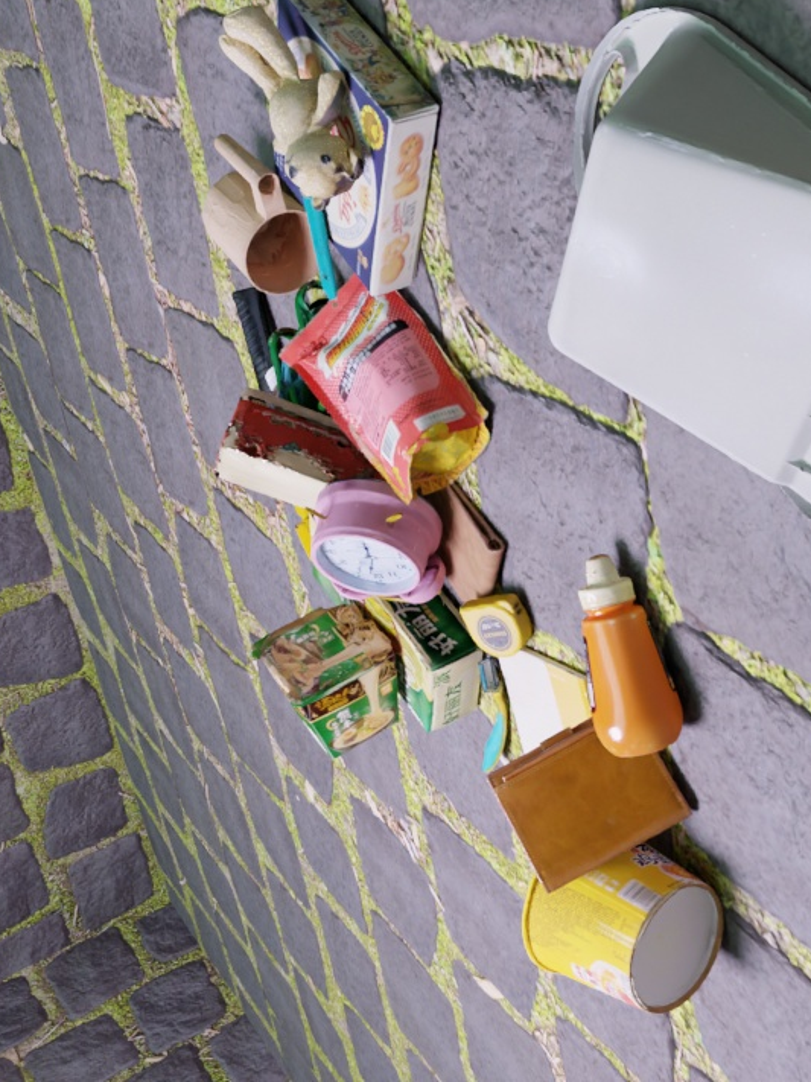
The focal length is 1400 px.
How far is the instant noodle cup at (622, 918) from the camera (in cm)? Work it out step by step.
Edges: (521, 928), (723, 928)
Real size ≈ 16.3 cm
Size in pixels = 723 − 521 = 202 px
Depth = focal length × real size / size in pixels = 1400 × 16.3 / 202 = 113.0 cm
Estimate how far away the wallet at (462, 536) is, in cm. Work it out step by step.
Edges: (457, 483), (483, 597)
Real size ≈ 10.5 cm
Size in pixels = √((483 − 457)² + (597 − 483)²) = 117 px
Depth = focal length × real size / size in pixels = 1400 × 10.5 / 117 = 125.6 cm
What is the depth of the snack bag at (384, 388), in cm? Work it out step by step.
Edges: (324, 305), (464, 471)
Real size ≈ 18.4 cm
Size in pixels = √((464 − 324)² + (471 − 305)²) = 217 px
Depth = focal length × real size / size in pixels = 1400 × 18.4 / 217 = 118.7 cm
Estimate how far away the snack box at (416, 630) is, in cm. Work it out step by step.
Edges: (306, 510), (447, 726)
Real size ≈ 25.8 cm
Size in pixels = √((447 − 306)² + (726 − 510)²) = 258 px
Depth = focal length × real size / size in pixels = 1400 × 25.8 / 258 = 140.0 cm
